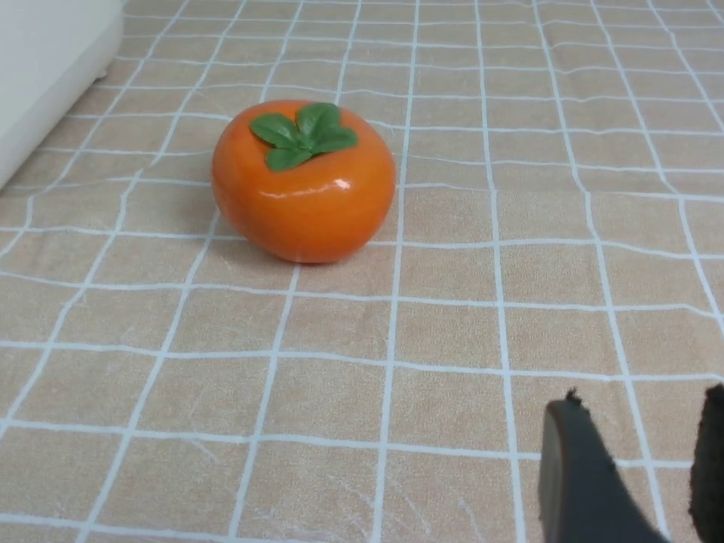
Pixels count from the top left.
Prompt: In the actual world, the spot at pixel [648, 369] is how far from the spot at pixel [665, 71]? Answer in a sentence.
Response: The segment joining the spot at pixel [648, 369] and the spot at pixel [665, 71] has a length of 27.5 cm.

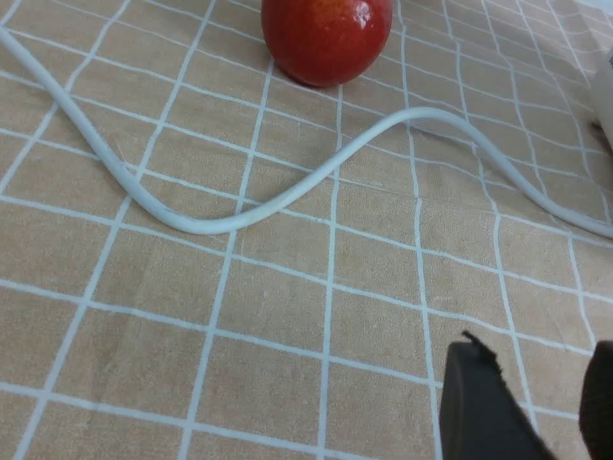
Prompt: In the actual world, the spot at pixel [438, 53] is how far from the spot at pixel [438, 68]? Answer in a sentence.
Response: The segment joining the spot at pixel [438, 53] and the spot at pixel [438, 68] has a length of 2.2 cm.

